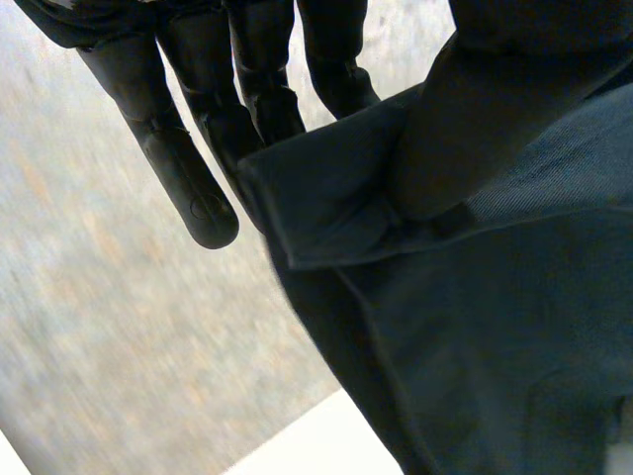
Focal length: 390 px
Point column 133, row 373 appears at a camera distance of 64 centimetres.
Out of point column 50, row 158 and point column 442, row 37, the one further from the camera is point column 442, row 37.
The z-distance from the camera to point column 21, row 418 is 60 centimetres.
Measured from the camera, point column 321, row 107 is 76 centimetres away.
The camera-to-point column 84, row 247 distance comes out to 63 centimetres.
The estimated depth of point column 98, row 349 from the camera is 63 centimetres.
